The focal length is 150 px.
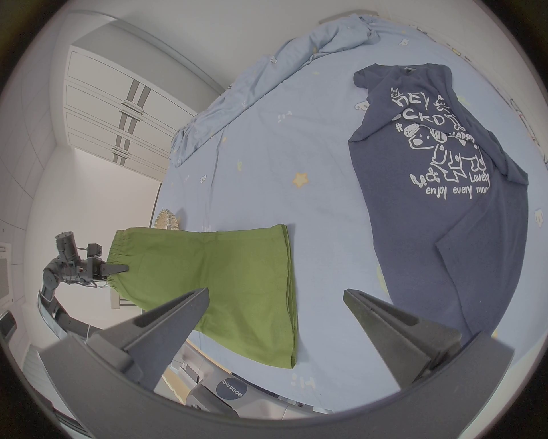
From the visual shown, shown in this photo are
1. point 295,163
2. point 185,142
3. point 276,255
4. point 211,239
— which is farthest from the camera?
point 185,142

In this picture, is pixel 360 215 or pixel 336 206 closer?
pixel 360 215

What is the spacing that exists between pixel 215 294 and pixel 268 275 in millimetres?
165

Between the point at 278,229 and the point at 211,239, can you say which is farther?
the point at 211,239

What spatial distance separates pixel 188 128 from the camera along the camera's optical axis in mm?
887

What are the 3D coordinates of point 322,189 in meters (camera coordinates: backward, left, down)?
(-0.262, -0.090, -0.056)

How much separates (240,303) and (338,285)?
0.212 meters

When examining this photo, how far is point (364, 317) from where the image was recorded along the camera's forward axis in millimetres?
63

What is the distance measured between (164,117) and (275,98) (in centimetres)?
125.3

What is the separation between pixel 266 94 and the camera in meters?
0.490

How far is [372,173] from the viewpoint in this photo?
0.692 ft

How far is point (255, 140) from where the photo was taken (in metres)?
0.428

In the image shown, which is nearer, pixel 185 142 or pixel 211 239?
pixel 211 239

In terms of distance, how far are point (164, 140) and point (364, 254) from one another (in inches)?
76.05

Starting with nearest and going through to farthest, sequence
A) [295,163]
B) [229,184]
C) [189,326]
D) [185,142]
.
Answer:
[189,326], [295,163], [229,184], [185,142]

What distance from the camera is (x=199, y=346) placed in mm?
345

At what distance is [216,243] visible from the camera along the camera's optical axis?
0.374 meters

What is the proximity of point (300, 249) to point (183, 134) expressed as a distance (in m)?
1.225

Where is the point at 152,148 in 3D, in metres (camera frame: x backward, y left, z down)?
(-1.328, 1.421, -0.840)

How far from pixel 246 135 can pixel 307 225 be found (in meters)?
0.391

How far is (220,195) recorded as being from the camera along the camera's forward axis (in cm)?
45.3

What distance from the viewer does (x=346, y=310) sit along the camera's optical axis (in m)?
0.185

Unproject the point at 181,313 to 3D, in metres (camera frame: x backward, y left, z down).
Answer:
(-0.060, 0.047, 0.048)
